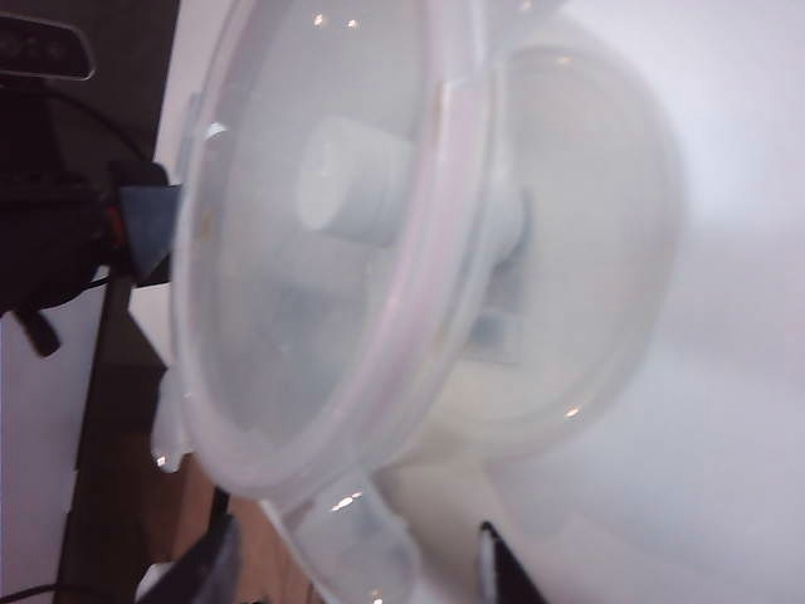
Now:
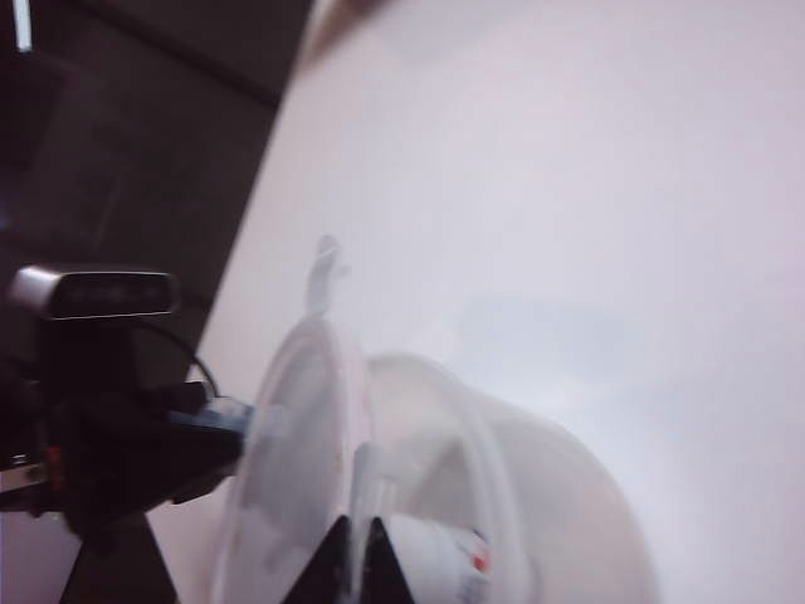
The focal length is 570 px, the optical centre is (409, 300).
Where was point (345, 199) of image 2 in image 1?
out of view
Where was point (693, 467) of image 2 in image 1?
[698, 32]
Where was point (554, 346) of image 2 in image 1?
out of view
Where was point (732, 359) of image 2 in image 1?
out of view
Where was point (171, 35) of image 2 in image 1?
out of view
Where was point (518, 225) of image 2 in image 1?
out of view
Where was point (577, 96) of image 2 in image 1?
out of view
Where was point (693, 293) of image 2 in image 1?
out of view
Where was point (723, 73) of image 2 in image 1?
out of view
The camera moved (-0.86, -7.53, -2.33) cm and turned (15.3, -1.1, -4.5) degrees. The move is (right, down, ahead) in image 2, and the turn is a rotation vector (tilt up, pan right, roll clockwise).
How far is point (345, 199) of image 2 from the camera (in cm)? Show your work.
In image 1: out of view, so can't triangulate
Depth by eye ≈ 52.0 cm
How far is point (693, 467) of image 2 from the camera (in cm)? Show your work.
In image 1: (698, 32)
Lens distortion: small
Corrected for the turn = (698, 32) rotated by (-15.3, 1.1, 4.5) degrees = (702, 220)
Parallax in y = 220 - 467 = -247 px
Pixels from centre = 220 - 300 = -80 px
Depth = (focal length · move down - pixels from centre · move ahead) / parallax = (570 · (-7.53) - (-80) · (-2.33)) / (-247) = (-4292.1 - 186.4) / (-247) = -4478.5 / (-247) = 18.1 cm
